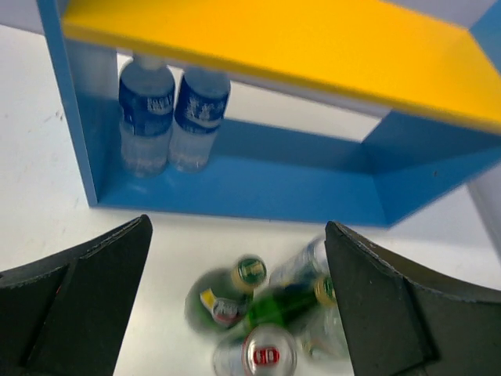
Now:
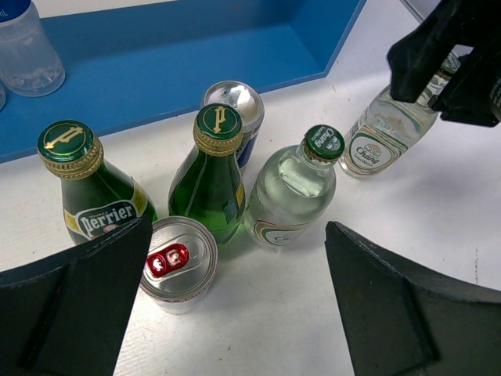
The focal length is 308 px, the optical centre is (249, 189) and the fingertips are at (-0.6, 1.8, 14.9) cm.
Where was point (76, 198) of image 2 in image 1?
[224, 287]
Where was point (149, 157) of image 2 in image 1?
[241, 246]
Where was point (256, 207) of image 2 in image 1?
[315, 331]
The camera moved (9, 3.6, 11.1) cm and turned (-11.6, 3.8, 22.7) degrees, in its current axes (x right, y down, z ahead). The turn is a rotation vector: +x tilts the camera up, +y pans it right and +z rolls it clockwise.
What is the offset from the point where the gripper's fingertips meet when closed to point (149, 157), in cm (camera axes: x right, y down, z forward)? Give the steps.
In image 1: (241, 246)
Lens distortion: small
Corrected for the turn = (241, 246) rotated by (11.6, -3.8, -22.7) degrees = (231, 187)
Shift in x = 231 - 149 = 82 px
Pixels from centre = 231 - 249 = -18 px
Depth = (focal length * move right - pixels from centre * move ahead) / shift = (308 * 9 - (-18) * 11.1) / 82 = (2772 - (-199.8)) / 82 = 2971.8 / 82 = 36.2 cm
Right of the camera ~ -11.9 cm
Down from the camera ~ -3.8 cm
From the fingertips = (right, down, depth) - fingertips = (-11.9, -3.8, 36.2) - (-0.6, 1.8, 14.9) = (-11.3, -5.6, 21.3) cm
If I closed now, would that point be between the fingertips? no
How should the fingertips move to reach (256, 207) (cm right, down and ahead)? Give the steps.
In image 1: (315, 331)
Lens distortion: small
Corrected for the turn = (315, 331) rotated by (11.6, -3.8, -22.7) degrees = (325, 232)
Shift in x = 325 - 256 = 69 px
Pixels from centre = 325 - 249 = 76 px
Depth = (focal length * move right - pixels from centre * move ahead) / shift = (308 * 9 - 76 * 11.1) / 69 = (2772 - 843.6) / 69 = 1928.4 / 69 = 27.9 cm
Right of the camera = (x - centre x) * depth / focal length = (256 - 249) * 27.9 / 308 = 0.6 cm
Down from the camera = (y - centre y) * depth / focal length = (207 - 189) * 27.9 / 308 = 1.6 cm
From the fingertips = (right, down, depth) - fingertips = (0.6, 1.6, 27.9) - (-0.6, 1.8, 14.9) = (1.2, -0.2, 13.0) cm
If I closed now, would that point be between the fingertips? no
